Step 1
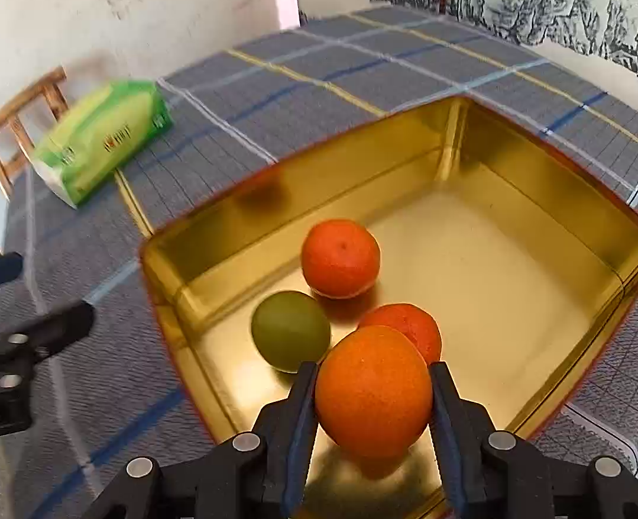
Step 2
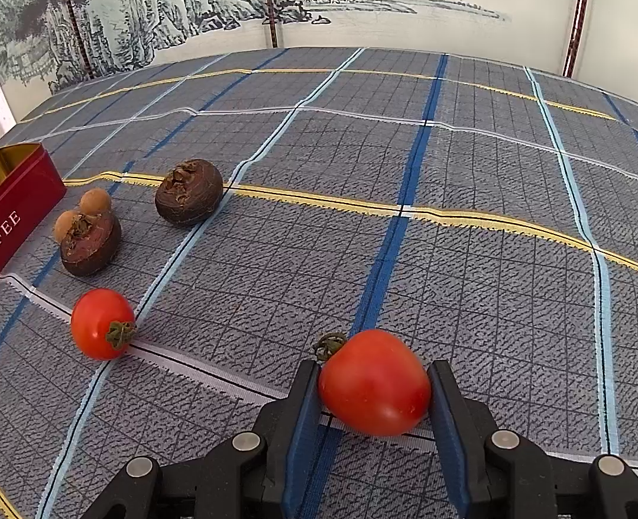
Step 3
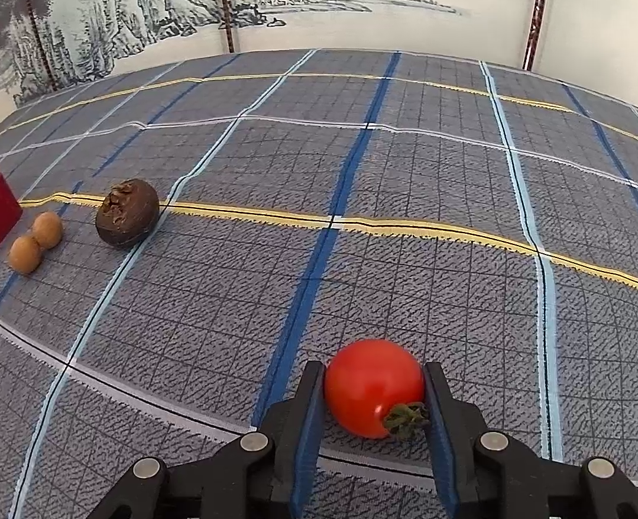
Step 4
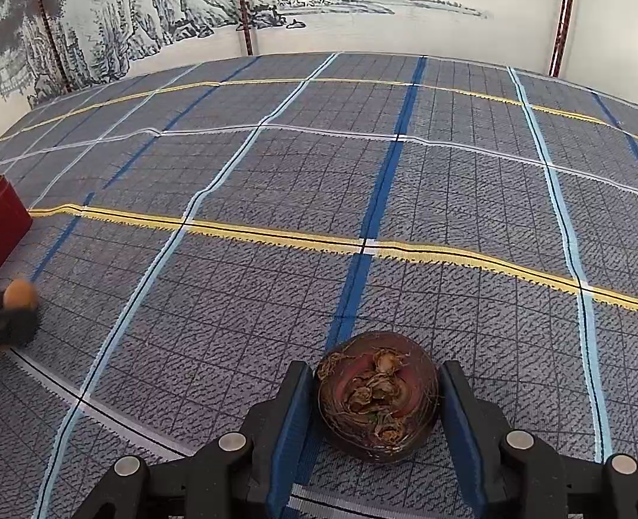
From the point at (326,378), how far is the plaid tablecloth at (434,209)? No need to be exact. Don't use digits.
Eleven centimetres.

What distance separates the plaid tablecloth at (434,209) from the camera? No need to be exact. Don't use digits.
Eighteen centimetres.

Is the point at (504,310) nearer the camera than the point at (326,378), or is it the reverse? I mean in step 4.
The point at (326,378).

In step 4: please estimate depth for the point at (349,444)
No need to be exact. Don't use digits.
Nine centimetres.

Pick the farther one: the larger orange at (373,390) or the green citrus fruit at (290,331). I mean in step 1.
The green citrus fruit.

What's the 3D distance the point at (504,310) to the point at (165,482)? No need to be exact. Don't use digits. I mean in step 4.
Fourteen centimetres.

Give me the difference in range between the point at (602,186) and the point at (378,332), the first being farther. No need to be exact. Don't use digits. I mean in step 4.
Seven centimetres.

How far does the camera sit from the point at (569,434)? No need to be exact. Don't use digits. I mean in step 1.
Thirteen centimetres.

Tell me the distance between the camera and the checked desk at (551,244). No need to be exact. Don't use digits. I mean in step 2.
Sixteen centimetres.

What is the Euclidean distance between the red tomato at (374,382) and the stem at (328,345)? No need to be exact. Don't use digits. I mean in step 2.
Three centimetres.

